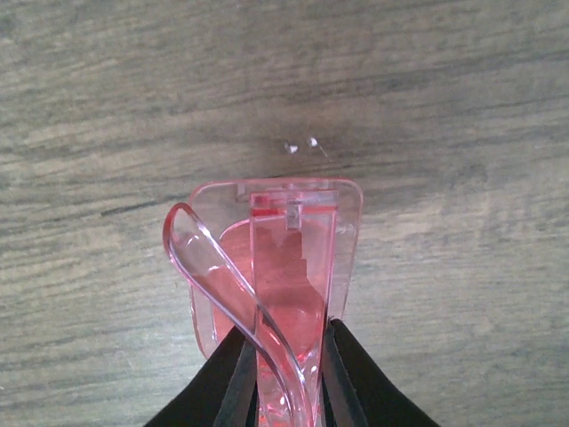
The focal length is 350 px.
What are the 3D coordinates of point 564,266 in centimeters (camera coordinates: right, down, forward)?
(11.0, 2.1, 13.4)

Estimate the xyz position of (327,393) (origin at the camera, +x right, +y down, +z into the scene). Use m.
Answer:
(0.011, 0.045, 0.087)

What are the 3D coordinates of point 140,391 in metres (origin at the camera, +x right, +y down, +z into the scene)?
(-0.068, 0.084, 0.163)

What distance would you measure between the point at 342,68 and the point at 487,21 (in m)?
0.05

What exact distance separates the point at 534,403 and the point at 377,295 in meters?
0.09

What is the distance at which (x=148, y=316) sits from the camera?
15.2 centimetres

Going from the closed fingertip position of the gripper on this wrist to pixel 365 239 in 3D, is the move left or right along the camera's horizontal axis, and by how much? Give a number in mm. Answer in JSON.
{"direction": "right", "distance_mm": 31}

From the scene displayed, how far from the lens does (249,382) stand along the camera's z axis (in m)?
0.08

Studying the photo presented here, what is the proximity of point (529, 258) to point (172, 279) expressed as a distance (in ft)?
0.47

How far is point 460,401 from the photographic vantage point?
15.2cm

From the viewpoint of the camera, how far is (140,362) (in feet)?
0.52

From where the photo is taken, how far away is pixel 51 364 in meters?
0.16

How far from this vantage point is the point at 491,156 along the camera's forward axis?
0.412ft

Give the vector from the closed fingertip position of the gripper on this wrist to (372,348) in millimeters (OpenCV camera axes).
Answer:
(37, 24, 54)

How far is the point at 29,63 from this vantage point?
129mm

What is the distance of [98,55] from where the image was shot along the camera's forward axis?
12.6 cm

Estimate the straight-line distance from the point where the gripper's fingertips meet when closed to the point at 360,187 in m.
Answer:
0.06

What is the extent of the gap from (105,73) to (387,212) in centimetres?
11.8

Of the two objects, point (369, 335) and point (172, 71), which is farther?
point (369, 335)

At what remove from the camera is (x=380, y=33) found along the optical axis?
4.66 inches

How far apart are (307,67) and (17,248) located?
0.14 meters

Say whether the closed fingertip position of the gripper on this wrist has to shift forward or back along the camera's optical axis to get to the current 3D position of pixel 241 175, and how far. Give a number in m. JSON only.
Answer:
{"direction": "forward", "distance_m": 0.039}

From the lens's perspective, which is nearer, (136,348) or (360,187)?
(360,187)

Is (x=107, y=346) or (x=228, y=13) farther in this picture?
(x=107, y=346)

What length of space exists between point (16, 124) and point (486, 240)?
0.19 metres
